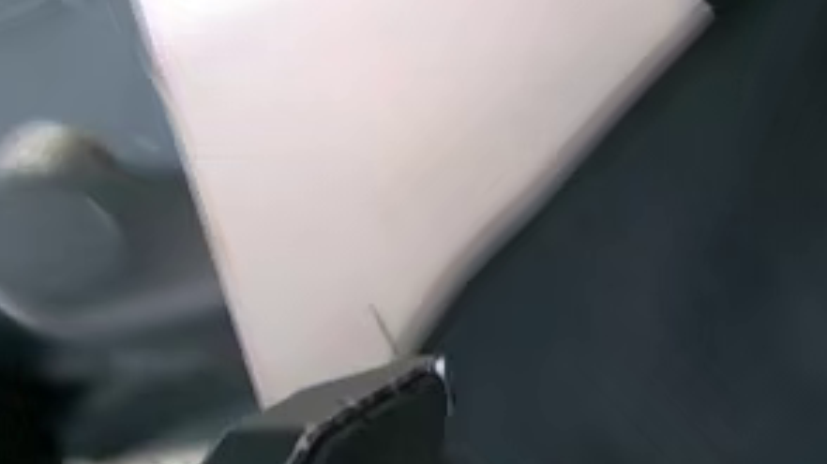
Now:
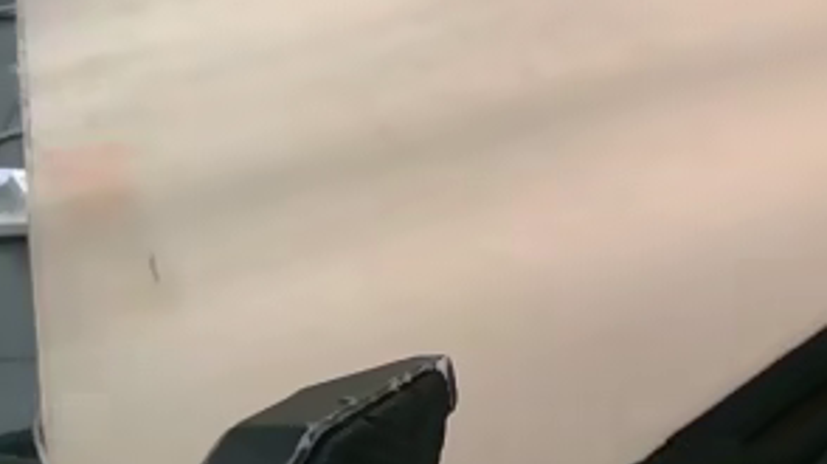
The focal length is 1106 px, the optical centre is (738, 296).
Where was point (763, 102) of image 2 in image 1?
out of view
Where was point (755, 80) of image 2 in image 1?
out of view
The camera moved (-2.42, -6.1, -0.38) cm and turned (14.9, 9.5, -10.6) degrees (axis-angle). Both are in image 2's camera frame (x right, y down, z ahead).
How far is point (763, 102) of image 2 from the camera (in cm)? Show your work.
Match in image 1: out of view, so can't triangulate
Depth by eye ≈ 35.8 cm
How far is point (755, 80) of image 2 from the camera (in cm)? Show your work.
Match in image 1: out of view, so can't triangulate
Depth by eye ≈ 36.5 cm
